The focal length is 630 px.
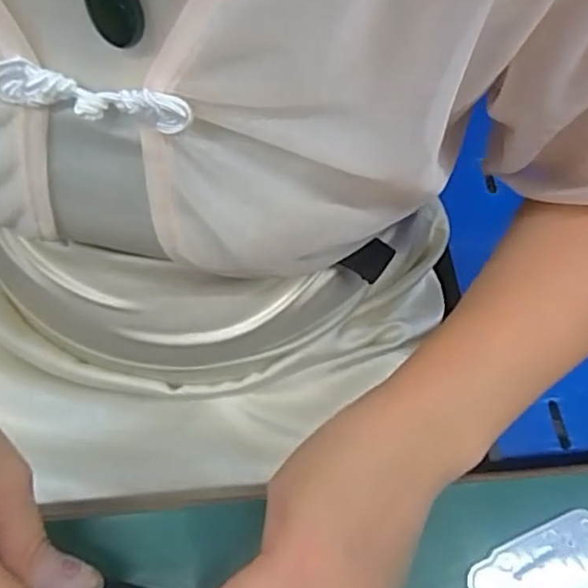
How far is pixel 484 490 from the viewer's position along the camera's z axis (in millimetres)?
302

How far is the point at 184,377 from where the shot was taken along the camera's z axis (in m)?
0.428

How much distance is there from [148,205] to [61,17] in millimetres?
76

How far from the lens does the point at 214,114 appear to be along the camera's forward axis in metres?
0.205

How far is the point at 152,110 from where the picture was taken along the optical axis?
0.203 metres

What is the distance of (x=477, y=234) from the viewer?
54.1cm

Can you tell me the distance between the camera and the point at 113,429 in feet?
1.495

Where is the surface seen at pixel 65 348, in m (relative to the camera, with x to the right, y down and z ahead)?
(-0.157, 0.034, 0.436)

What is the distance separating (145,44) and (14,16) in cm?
4.0

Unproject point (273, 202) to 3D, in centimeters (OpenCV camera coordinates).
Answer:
(-0.8, -3.7, 24.4)

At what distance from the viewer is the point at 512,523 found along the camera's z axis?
11.70 inches

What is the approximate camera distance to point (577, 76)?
207 mm

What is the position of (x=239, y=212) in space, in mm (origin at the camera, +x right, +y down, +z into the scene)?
(-21, -33, 244)

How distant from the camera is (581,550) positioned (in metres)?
0.295
